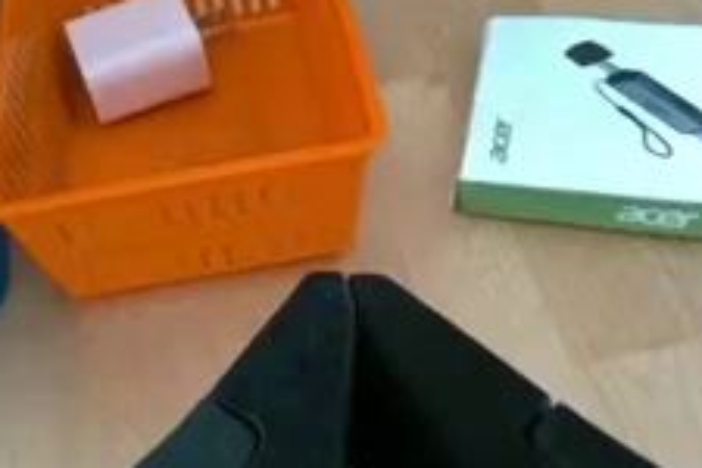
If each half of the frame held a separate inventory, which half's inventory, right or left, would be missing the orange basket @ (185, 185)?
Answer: right
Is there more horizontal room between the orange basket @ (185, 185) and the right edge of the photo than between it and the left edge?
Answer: yes
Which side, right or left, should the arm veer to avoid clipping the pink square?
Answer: right
